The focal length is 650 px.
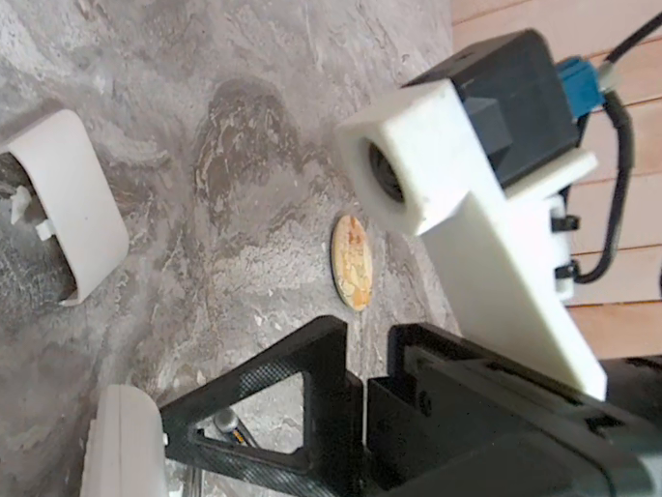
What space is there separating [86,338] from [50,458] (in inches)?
1.61

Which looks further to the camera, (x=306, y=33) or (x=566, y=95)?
(x=306, y=33)

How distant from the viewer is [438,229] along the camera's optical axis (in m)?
0.200

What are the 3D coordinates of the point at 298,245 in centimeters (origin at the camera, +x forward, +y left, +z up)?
(38.1, 2.2, 0.1)

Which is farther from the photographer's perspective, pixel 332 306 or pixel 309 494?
pixel 332 306

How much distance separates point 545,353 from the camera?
0.635ft

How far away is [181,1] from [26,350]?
17.1 centimetres

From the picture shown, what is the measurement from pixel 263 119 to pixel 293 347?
5.91 inches

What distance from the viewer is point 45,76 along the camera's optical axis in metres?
0.209

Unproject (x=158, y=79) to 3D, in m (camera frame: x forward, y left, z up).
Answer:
(0.270, 0.073, 0.066)

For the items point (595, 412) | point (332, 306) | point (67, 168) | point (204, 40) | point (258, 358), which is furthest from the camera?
point (332, 306)

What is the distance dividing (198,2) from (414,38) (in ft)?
1.194

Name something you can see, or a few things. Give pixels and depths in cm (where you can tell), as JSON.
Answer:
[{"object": "batteries", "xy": [229, 426]}, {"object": "small white cover", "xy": [62, 203], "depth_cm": 19.3}]

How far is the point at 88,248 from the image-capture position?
20.4cm

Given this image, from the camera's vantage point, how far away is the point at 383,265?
50.6cm

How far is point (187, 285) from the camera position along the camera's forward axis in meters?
0.275

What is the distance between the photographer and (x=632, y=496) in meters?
0.144

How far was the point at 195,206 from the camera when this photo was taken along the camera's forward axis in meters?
0.287
